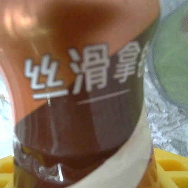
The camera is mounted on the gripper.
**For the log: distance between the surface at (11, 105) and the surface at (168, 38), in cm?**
27.3 cm

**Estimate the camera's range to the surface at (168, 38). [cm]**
25.1 cm

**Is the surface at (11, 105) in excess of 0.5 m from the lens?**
No

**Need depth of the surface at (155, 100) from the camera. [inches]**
12.2 in

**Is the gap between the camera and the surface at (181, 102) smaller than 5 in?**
No

